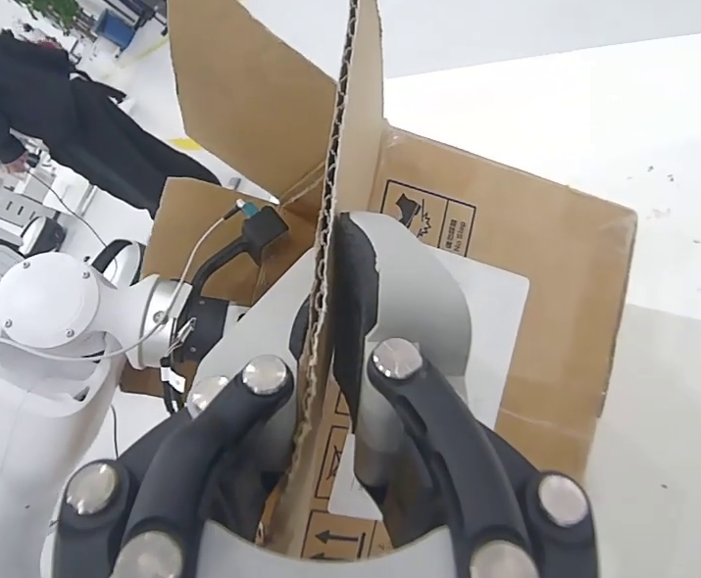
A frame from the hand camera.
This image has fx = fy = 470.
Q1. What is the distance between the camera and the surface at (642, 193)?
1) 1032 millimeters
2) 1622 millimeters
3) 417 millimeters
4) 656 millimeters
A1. 3

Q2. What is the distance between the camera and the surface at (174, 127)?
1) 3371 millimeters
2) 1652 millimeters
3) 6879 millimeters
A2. 1

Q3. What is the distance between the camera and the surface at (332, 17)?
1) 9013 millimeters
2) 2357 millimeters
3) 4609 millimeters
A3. 2

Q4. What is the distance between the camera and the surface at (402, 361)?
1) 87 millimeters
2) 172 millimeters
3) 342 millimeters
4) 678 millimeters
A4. 1

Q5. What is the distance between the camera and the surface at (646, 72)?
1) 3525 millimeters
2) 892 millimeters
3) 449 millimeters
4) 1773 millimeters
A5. 3

